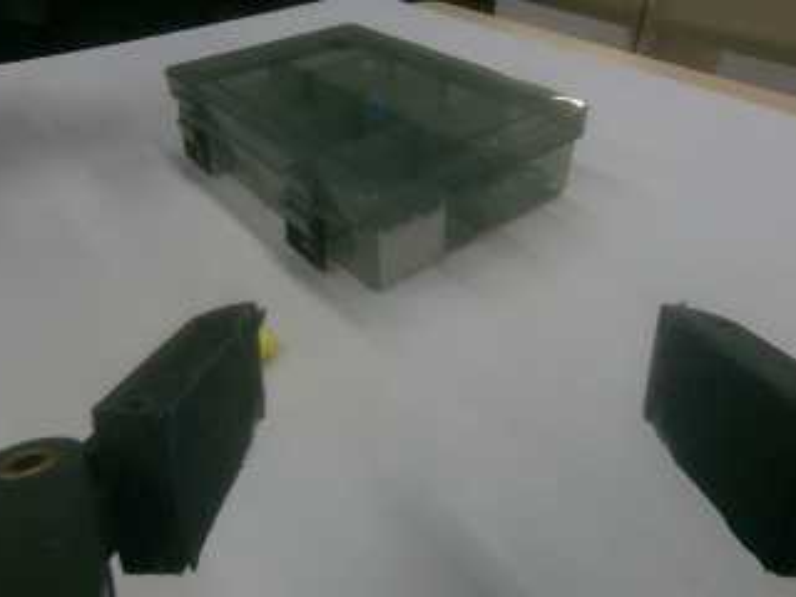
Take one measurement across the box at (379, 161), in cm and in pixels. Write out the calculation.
Actual size ≈ 20.2 cm
Edge pixels: (173, 93), (525, 210)
Size in pixels = sqrt((525 - 173)^2 + (210 - 93)^2) = 371 px
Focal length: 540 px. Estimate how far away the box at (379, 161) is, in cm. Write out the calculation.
Distance = focal length * actual size / size in pixels = 540 * 20.2 / 371 = 29.4 cm
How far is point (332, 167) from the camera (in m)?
0.214
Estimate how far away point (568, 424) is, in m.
0.179
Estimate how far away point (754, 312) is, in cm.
21.6
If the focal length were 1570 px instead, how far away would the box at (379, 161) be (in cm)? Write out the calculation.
Distance = focal length * actual size / size in pixels = 1570 * 20.2 / 371 = 85.5 cm
